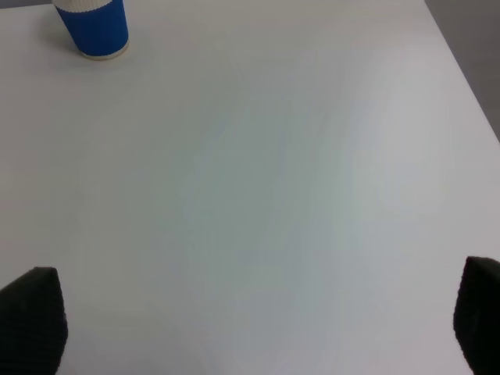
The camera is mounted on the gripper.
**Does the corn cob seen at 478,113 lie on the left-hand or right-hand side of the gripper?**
I'd need a view that shows the corn cob, and this one doesn't.

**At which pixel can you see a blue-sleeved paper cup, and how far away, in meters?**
94,27, 0.472 m

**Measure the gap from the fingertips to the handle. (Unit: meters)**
I can't see the handle here.

